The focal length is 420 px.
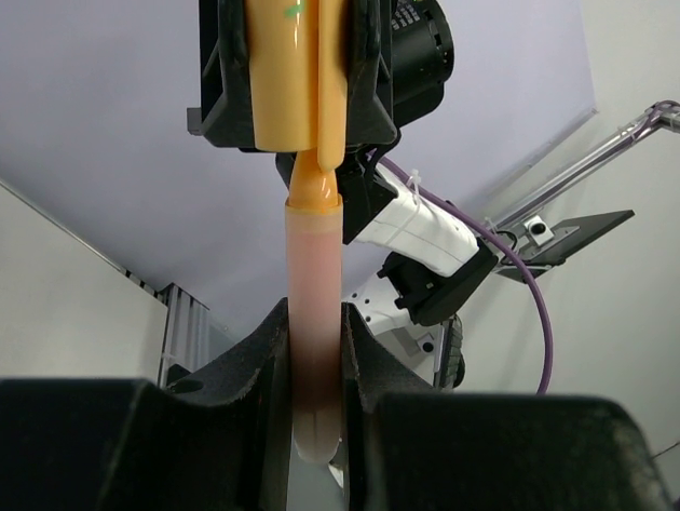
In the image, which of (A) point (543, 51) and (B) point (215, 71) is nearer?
(B) point (215, 71)

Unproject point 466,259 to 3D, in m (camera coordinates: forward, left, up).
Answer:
(0.456, -0.137, -0.005)

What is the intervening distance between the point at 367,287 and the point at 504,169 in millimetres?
495

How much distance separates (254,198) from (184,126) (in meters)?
0.156

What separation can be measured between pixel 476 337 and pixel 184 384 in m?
1.201

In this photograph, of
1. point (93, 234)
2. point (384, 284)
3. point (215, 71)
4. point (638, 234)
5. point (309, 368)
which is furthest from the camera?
point (638, 234)

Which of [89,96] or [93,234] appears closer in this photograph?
[89,96]

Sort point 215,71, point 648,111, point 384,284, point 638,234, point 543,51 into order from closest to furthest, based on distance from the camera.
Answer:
point 215,71 → point 384,284 → point 543,51 → point 648,111 → point 638,234

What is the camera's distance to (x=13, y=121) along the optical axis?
1.850 feet

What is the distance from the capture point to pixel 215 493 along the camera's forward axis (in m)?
0.056

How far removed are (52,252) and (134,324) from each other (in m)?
0.145

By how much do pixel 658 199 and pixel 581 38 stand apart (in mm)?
561

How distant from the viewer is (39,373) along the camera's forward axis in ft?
1.425

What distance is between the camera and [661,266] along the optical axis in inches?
47.83

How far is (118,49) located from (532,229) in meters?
0.772

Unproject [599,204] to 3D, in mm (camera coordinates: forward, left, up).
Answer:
(1030, -636, 124)

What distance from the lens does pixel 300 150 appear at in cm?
9.6

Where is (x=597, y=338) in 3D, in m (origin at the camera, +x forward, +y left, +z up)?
(1.321, -0.811, -0.262)

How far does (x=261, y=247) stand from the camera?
2.525ft

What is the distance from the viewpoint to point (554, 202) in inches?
38.98

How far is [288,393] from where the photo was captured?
0.111m

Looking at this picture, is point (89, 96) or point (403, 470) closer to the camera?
point (403, 470)

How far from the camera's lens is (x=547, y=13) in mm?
703
